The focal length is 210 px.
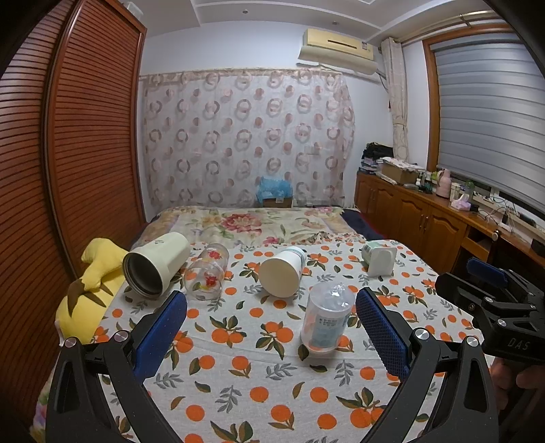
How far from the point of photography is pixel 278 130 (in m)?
2.014

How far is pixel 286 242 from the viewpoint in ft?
3.693

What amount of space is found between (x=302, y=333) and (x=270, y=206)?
6.065ft

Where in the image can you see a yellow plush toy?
(89, 290)

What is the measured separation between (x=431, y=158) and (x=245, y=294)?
6.984 feet

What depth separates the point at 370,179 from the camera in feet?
6.716

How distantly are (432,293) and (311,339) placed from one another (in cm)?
29.1

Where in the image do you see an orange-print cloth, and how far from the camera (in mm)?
(238, 375), 207 mm

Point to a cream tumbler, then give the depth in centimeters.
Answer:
(155, 262), 28.9 centimeters

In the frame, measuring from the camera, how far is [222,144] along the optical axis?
1.995 m

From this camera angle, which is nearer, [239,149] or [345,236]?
[345,236]

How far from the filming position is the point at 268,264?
13.05 inches

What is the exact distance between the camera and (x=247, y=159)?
82.63 inches

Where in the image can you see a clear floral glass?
(206,273)

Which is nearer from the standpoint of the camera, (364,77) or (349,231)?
(349,231)

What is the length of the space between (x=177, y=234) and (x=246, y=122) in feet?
6.250

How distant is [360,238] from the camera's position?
1.154 metres

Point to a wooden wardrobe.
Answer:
[68,153]

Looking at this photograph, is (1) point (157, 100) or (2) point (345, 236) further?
(1) point (157, 100)

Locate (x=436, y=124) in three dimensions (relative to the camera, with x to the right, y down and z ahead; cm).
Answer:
(157.9, -102.7, 134.8)

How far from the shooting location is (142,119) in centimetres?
170.7

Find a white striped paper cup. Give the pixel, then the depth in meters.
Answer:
[283, 271], 0.324 meters

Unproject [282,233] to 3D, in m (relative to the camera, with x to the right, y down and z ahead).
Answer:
(0.060, 0.010, 1.221)
